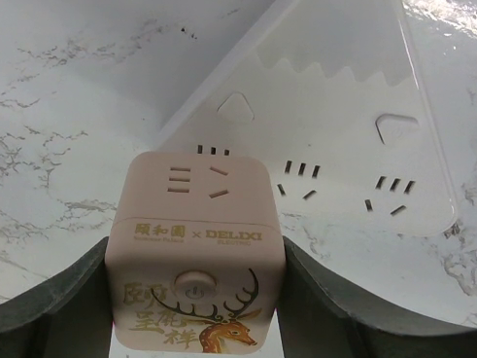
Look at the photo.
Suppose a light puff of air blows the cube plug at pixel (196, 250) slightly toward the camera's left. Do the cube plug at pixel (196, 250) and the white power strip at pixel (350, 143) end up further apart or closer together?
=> further apart
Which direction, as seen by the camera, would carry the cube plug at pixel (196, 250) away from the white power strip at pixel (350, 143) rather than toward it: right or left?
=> left
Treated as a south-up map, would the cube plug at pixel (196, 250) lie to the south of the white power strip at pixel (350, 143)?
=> no
